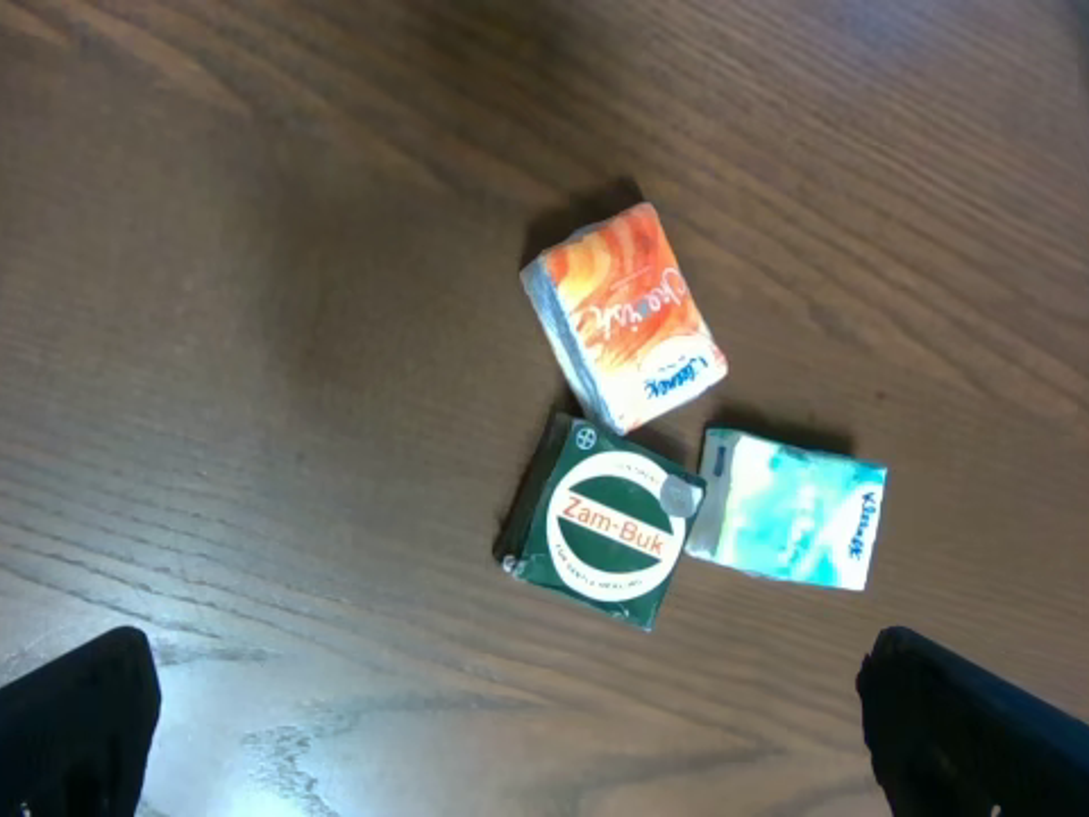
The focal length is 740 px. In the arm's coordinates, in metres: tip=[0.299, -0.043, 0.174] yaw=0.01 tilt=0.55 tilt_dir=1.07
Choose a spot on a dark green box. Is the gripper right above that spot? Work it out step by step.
Dark green box: at (604, 509)
Spot straight below the gripper: (353, 509)
Offset right in the image ≈ 0.089 m
Offset up in the image ≈ 0.000 m
Image right, in the arm's axes = (cos(yaw), sin(yaw)) = (cos(0.01), sin(0.01)) = (1.000, 0.010)
Image up, in the arm's axes = (-sin(yaw), cos(yaw)) = (-0.010, 1.000)
Move = offset right × image right + offset up × image up = 0.089 × (1.000, 0.010) + 0.000 × (-0.010, 1.000) = (0.089, 0.001) m
Goal = tip + move = (0.299, -0.043) + (0.089, 0.001) = (0.388, -0.042) m
Length of the move = √(0.089² + 0.001²) = 0.089 m
Lined up (within 0.02 m)? 0.089 ≥ 0.02, so no
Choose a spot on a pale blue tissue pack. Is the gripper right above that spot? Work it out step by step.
Pale blue tissue pack: at (786, 523)
Spot straight below the gripper: (353, 509)
Offset right in the image ≈ 0.163 m
Offset up in the image ≈ -0.006 m
Image right, in the arm's axes = (cos(yaw), sin(yaw)) = (cos(0.01), sin(0.01)) = (1.000, 0.010)
Image up, in the arm's axes = (-sin(yaw), cos(yaw)) = (-0.010, 1.000)
Move = offset right × image right + offset up × image up = 0.163 × (1.000, 0.010) + (-0.006) × (-0.010, 1.000) = (0.163, -0.004) m
Goal = tip + move = (0.299, -0.043) + (0.163, -0.004) = (0.462, -0.047) m
Length of the move = √(0.163² + (-0.004)²) = 0.163 m
Lined up (within 0.02 m)? 0.163 ≥ 0.02, so no
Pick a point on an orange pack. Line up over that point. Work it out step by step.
Orange pack: at (604, 284)
Spot straight below the gripper: (353, 509)
Offset right in the image ≈ 0.084 m
Offset up in the image ≈ 0.082 m
Image right, in the arm's axes = (cos(yaw), sin(yaw)) = (cos(0.01), sin(0.01)) = (1.000, 0.010)
Image up, in the arm's axes = (-sin(yaw), cos(yaw)) = (-0.010, 1.000)
Move = offset right × image right + offset up × image up = 0.084 × (1.000, 0.010) + 0.082 × (-0.010, 1.000) = (0.083, 0.083) m
Goal = tip + move = (0.299, -0.043) + (0.083, 0.083) = (0.382, 0.040) m
Length of the move = √(0.083² + 0.083²) = 0.117 m
Lined up already (within 0.02 m)? 0.117 ≥ 0.02, so no
